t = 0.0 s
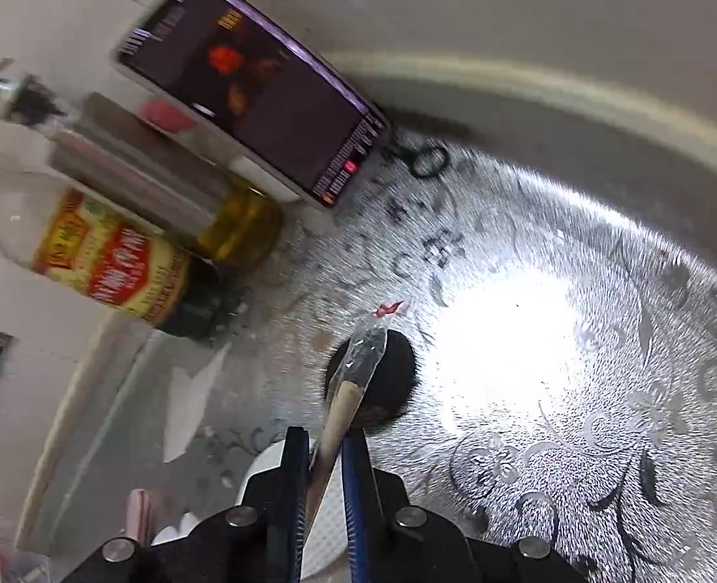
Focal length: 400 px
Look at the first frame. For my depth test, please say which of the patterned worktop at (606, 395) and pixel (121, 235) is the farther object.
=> pixel (121, 235)
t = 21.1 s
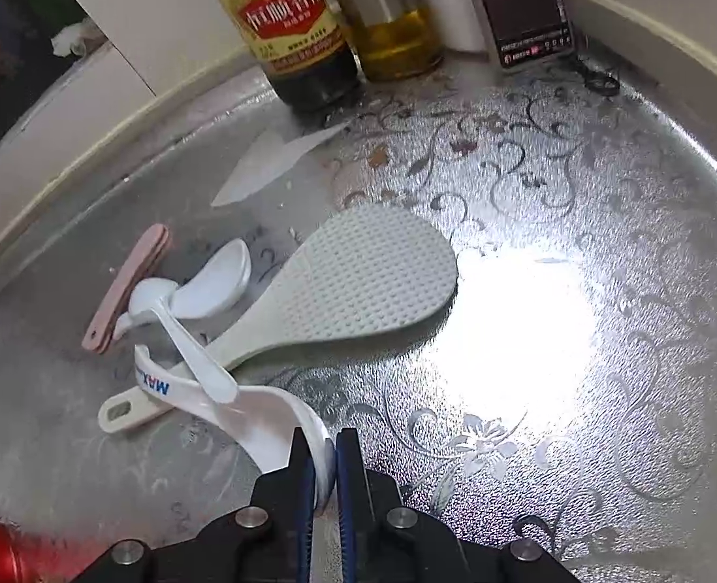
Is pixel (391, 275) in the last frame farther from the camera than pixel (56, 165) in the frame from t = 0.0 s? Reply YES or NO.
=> NO
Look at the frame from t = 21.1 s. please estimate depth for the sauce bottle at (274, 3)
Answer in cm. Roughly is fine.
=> 20
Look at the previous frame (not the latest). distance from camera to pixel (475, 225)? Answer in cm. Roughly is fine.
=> 19
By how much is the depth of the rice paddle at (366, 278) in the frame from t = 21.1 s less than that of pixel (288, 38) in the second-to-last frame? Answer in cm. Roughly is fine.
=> 3
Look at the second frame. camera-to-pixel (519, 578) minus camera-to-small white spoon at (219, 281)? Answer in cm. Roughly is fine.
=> -13
